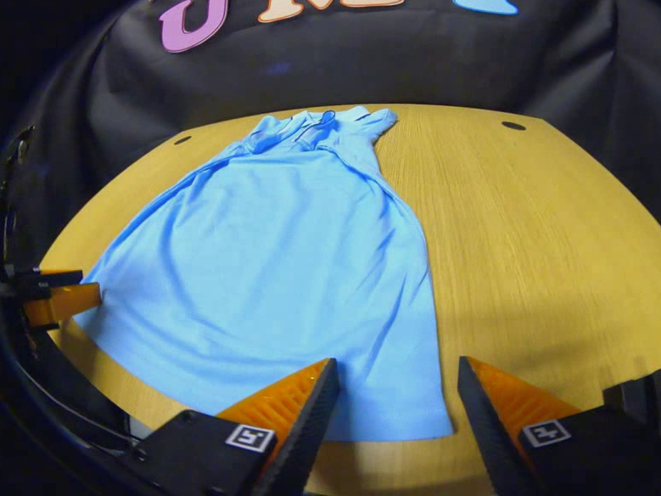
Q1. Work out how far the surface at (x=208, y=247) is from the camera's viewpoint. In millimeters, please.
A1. Estimated at 257 millimeters.

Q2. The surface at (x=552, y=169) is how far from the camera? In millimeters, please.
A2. Depth: 281 millimeters.

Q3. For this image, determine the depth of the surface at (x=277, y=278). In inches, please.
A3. Looks like 8.5 inches.

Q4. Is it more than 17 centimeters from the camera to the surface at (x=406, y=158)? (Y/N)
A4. Y

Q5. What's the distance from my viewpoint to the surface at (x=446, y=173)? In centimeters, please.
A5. I'd say 29.5 centimeters.

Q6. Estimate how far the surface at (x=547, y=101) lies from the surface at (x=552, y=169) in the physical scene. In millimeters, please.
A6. Close to 448 millimeters.

